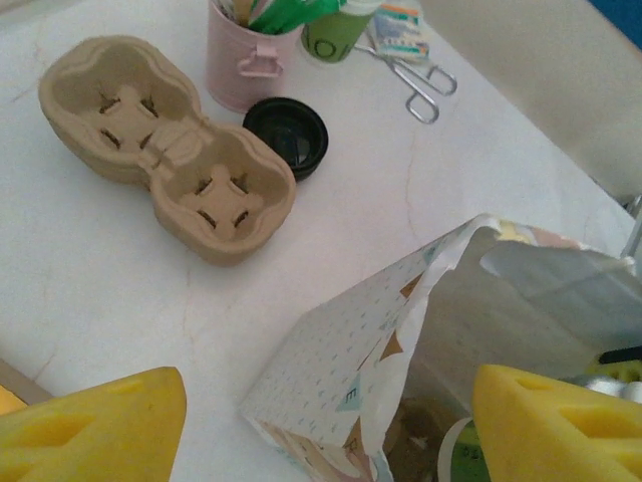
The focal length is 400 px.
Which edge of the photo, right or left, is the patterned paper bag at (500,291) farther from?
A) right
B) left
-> B
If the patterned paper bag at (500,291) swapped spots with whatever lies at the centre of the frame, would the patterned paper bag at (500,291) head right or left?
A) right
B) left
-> B
